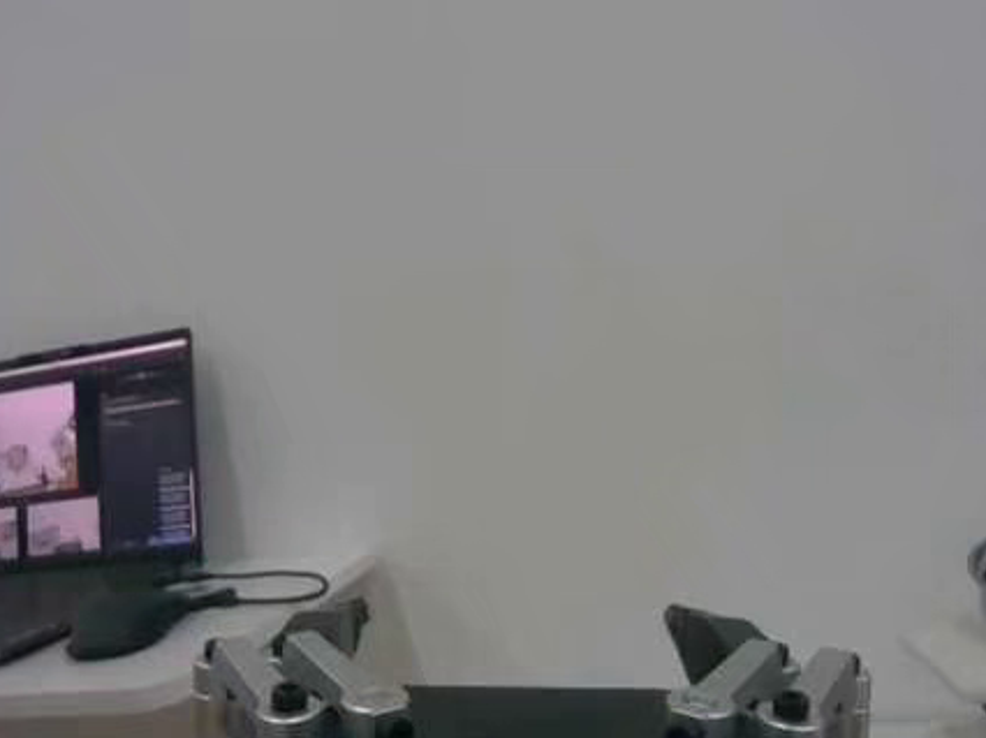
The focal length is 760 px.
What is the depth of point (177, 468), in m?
0.823
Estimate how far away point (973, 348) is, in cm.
66.1
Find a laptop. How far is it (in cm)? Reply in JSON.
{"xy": [65, 500], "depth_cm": 85.6}
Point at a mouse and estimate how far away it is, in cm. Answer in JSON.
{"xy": [123, 621], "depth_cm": 55.5}
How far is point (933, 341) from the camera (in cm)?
66.9
